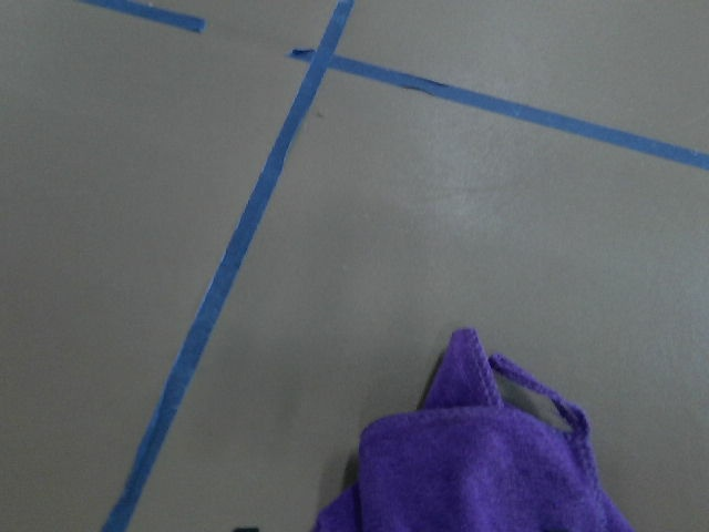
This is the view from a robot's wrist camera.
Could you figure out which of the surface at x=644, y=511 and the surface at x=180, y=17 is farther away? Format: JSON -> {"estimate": "surface at x=180, y=17"}
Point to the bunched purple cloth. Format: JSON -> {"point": [487, 467]}
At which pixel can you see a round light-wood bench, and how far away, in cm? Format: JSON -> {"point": null, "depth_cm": null}
